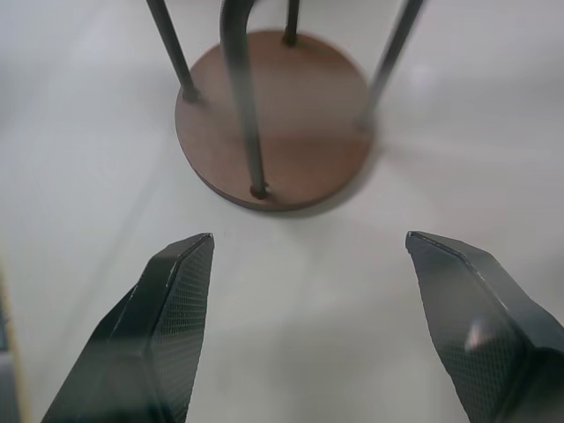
Q1. What's the camera's distance to point (x=341, y=80) in centimetres?
A1. That's 19.1 cm.

Q2. What's the camera's distance to point (x=182, y=359) in centimetres?
A2. That's 7.1 cm.

Q3. What's the camera's distance to point (x=116, y=275) in centimetres?
A3. That's 16.2 cm.

Q4. What's the camera's distance to point (x=252, y=245) in centimetres?
A4. That's 16.8 cm.

Q5. What's the camera's distance to point (x=253, y=185) in centimetres?
A5. That's 16.2 cm.

Q6. What's the camera's distance to point (x=222, y=137) in centimetres?
A6. That's 17.9 cm.

Q7. Compute the depth of point (x=296, y=180) in camera coordinates. Use centimetres.
A7. The camera is 17.3 cm from point (x=296, y=180).

